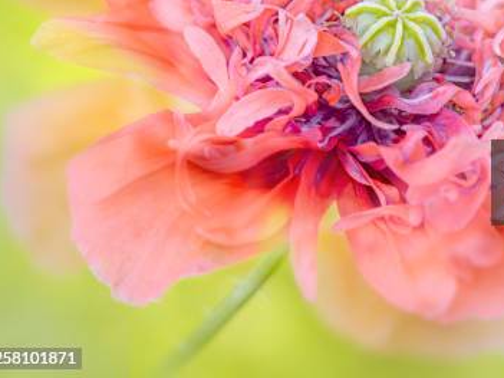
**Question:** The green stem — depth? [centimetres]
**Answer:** 23.0 cm

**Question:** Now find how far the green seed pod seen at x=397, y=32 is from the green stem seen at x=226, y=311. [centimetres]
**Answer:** 5.9 cm

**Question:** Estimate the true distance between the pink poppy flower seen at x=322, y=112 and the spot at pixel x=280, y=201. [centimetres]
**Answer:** 1.5 cm

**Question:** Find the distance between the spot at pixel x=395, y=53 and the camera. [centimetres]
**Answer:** 20.7 cm

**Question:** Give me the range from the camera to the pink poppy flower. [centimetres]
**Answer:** 21.0 cm

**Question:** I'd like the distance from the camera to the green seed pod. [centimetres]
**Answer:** 20.7 cm

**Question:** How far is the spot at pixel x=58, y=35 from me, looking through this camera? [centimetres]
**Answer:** 21.5 cm

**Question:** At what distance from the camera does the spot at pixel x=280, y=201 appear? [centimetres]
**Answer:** 21.0 cm

